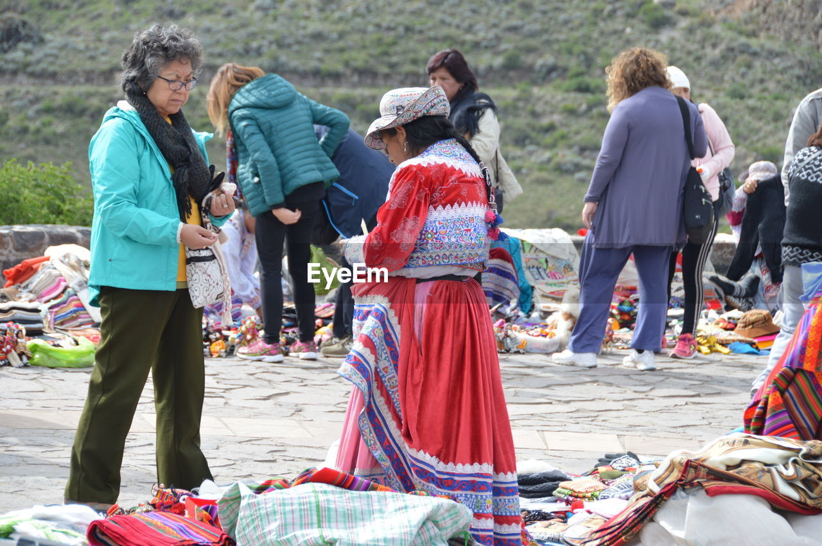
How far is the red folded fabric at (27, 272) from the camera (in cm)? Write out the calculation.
Edge pixels: (5, 280), (49, 257)
True size ≈ 42.0 cm
Size in pixels = √((49 - 5)² + (280 - 257)²) = 50 px
Focal length ≈ 2010 px
Distance = focal length · true size / size in pixels = 2010 · 42.0 / 50 = 1688.4 cm
